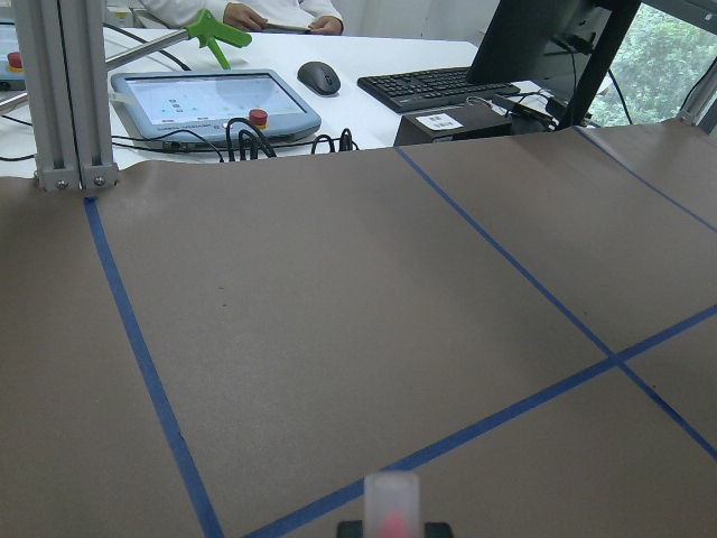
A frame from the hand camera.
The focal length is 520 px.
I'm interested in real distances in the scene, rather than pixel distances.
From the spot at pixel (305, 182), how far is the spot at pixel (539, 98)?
920 millimetres

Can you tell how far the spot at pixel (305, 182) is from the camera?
611 millimetres

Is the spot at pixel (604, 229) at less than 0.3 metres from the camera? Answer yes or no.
No

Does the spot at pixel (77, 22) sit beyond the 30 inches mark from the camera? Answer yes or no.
No

